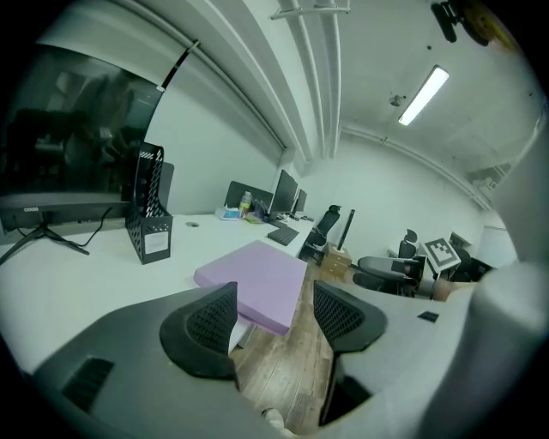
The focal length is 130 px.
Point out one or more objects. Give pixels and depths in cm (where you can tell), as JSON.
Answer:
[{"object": "folder", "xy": [253, 272], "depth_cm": 33.8}, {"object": "file holder", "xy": [147, 210]}]

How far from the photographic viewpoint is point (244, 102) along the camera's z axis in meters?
0.909

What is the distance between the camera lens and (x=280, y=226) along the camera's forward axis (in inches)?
42.56

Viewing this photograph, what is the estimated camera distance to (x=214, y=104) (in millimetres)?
701

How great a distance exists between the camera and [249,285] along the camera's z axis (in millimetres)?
284

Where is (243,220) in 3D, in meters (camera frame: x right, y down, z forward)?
(-0.238, 0.014, 0.923)

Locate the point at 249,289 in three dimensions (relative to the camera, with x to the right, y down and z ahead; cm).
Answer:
(-6.1, 16.1, 27.0)

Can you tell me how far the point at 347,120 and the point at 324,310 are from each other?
330.7 cm

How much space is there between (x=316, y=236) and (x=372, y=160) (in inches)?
84.06

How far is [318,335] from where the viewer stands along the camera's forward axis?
90.2cm

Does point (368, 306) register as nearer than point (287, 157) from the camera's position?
Yes

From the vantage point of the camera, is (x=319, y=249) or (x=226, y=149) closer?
(x=226, y=149)

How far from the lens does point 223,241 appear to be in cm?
52.4

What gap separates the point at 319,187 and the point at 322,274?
1.808 m

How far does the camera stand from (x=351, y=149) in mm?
2455

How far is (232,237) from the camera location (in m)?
0.597

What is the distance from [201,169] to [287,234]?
2.647ft

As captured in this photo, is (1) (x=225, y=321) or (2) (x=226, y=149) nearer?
(1) (x=225, y=321)
